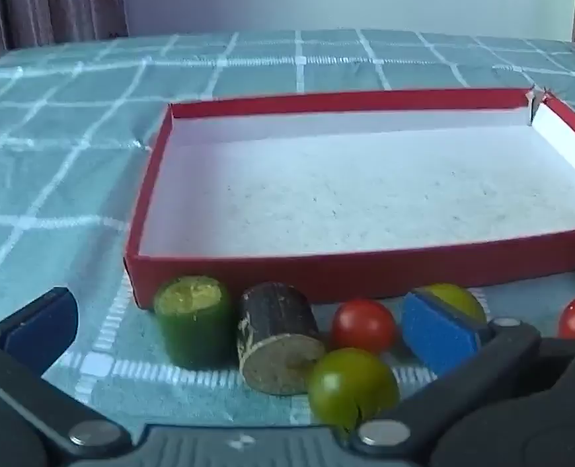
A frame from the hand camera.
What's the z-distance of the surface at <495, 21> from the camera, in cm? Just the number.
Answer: 104.8
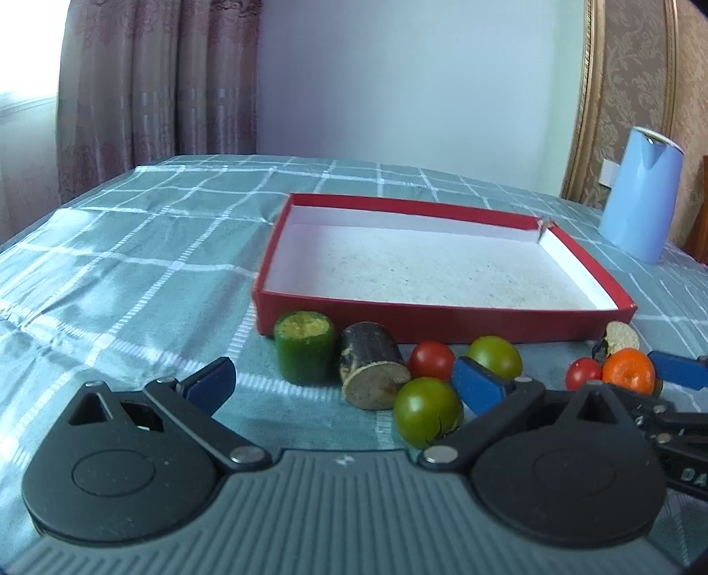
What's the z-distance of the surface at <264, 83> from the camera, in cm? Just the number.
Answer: 116.9
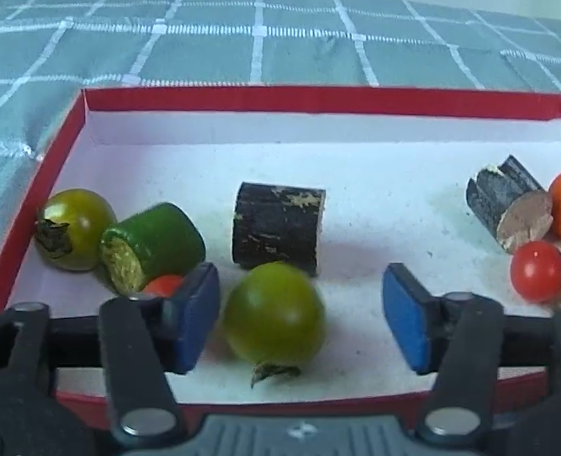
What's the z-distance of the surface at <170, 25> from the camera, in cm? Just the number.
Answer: 44.1
